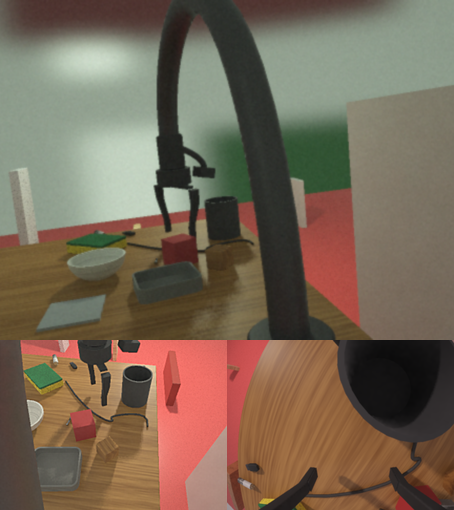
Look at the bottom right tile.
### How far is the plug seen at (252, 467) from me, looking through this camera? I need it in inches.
around 6.2 in

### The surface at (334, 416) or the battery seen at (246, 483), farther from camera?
the battery seen at (246, 483)

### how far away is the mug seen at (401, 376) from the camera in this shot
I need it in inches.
around 4.3 in

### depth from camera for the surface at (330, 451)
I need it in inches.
around 5.5 in

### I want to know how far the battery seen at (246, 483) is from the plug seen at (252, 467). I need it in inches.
around 2.7 in

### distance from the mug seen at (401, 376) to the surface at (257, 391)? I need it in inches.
around 7.7 in

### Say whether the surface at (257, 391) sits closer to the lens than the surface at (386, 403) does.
nope

